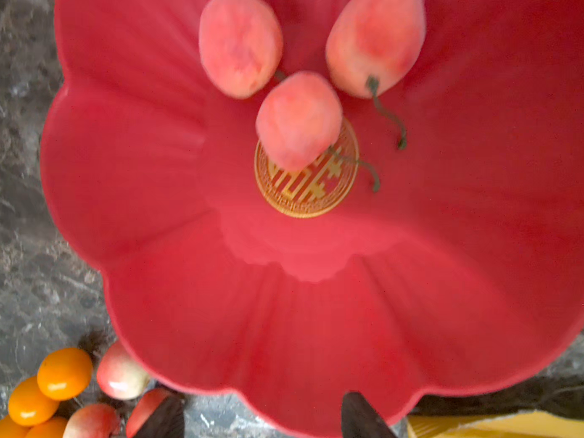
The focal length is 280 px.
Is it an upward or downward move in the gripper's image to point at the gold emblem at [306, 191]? up
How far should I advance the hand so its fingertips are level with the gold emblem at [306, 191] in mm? 102
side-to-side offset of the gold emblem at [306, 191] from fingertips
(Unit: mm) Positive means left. -25
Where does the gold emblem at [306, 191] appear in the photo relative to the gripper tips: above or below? above
